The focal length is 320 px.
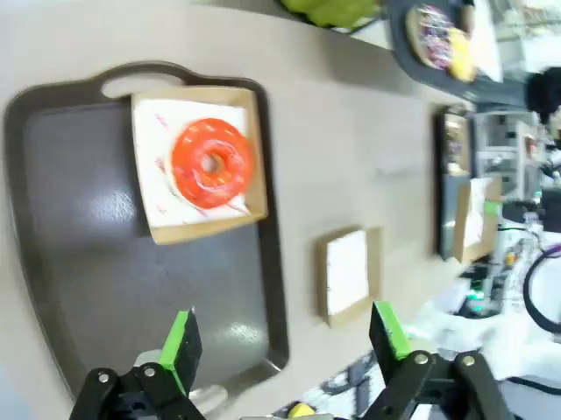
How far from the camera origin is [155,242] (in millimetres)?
315

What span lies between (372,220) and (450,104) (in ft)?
1.525

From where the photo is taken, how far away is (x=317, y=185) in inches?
17.81

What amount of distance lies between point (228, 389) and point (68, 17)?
0.481m

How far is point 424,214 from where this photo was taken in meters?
0.670

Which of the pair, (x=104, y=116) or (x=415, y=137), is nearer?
(x=104, y=116)

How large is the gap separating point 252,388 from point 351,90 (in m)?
0.473

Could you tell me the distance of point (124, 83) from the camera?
268mm

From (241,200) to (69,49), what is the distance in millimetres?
258

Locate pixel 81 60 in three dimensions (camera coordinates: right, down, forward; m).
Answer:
(-0.198, -0.154, 0.246)

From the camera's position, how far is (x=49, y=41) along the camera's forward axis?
0.220 meters

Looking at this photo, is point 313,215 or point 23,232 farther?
point 313,215

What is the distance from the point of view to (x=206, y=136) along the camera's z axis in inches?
11.86

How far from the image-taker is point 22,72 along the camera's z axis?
0.686 feet

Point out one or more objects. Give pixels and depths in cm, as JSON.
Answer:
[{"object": "empty box", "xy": [348, 274], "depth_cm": 51.7}, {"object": "red donut", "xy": [210, 164], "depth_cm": 31.2}]

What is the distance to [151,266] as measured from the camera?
31.4 cm

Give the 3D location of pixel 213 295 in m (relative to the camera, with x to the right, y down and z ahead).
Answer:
(-0.079, 0.096, 0.362)

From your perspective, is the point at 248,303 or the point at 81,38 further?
the point at 248,303
